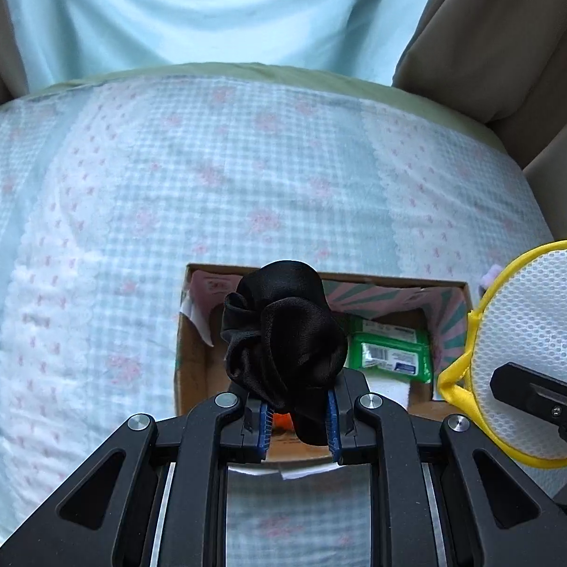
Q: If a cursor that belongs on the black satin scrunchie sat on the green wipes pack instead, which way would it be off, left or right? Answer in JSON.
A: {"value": "right"}
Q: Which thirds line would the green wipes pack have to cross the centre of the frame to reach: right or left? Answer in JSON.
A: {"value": "left"}
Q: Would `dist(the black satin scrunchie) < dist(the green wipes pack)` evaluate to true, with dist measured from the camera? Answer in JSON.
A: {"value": "yes"}
